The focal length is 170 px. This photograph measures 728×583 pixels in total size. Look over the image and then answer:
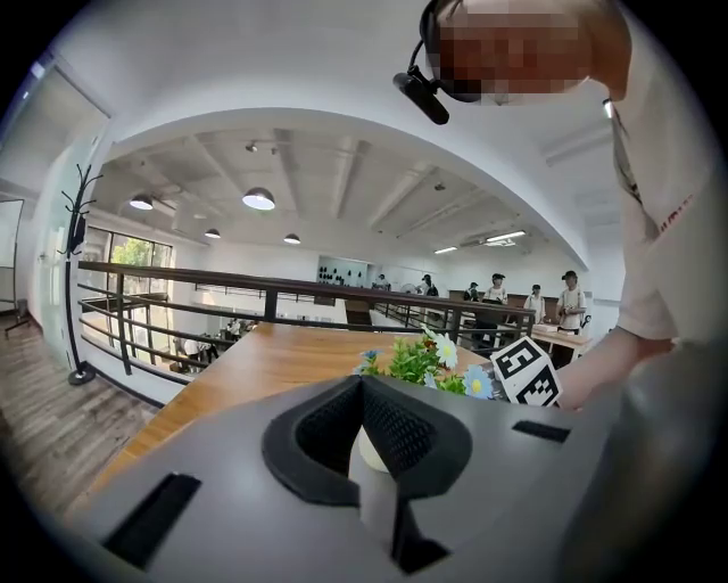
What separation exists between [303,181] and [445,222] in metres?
4.316

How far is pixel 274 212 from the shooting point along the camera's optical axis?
5.502 meters

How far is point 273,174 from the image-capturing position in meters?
3.518

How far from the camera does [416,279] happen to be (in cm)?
586.5

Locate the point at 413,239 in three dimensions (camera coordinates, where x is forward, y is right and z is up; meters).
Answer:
(6.142, 1.967, 1.969)

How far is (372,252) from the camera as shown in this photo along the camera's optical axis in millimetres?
6476

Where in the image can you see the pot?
(370, 452)

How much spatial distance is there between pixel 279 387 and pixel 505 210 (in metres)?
5.333

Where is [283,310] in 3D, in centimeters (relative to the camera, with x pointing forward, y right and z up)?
(599.2, -283.9, -67.1)

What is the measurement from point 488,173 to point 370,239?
540.0cm

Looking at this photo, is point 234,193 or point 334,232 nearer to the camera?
point 234,193

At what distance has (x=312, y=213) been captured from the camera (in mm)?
5824

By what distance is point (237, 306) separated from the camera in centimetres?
557.7

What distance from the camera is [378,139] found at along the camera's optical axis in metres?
1.043

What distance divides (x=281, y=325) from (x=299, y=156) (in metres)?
3.979

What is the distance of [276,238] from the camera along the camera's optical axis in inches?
226.95

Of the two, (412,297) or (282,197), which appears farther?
(282,197)
